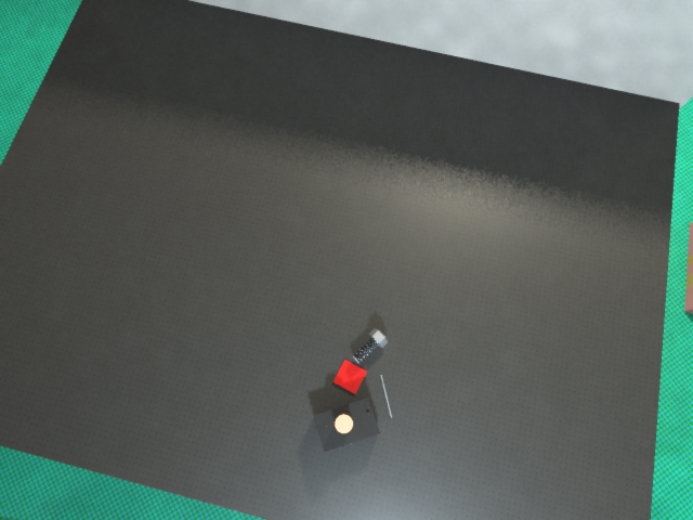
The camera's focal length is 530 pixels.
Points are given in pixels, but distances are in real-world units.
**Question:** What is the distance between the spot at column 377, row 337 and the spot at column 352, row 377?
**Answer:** approximately 87 mm

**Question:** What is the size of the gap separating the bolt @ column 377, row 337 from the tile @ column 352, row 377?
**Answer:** approximately 7 mm

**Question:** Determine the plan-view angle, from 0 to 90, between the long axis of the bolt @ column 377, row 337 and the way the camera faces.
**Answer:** approximately 46°

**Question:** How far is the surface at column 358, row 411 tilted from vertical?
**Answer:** approximately 90°

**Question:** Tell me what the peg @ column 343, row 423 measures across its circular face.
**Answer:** approximately 30 mm

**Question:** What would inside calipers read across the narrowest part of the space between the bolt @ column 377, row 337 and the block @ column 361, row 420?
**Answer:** approximately 62 mm

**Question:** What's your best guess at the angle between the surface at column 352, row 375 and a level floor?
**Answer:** approximately 0°

